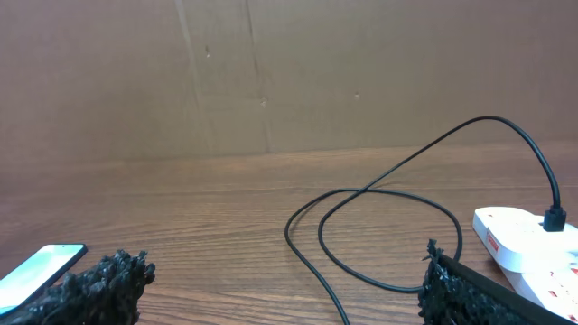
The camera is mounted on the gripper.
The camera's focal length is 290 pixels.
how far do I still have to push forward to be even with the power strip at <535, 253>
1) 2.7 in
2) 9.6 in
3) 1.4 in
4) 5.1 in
4) 5.1 in
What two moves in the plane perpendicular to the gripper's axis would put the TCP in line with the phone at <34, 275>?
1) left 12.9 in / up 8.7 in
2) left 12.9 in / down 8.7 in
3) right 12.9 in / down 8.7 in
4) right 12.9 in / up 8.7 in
2) left 12.9 in / down 8.7 in
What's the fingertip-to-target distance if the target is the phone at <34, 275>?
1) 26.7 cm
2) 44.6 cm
2) 44.6 cm
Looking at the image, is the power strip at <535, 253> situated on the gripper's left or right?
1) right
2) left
1) right
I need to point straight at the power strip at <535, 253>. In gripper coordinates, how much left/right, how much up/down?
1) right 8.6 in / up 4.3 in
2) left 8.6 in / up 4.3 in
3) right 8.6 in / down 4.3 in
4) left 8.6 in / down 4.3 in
3) right 8.6 in / down 4.3 in
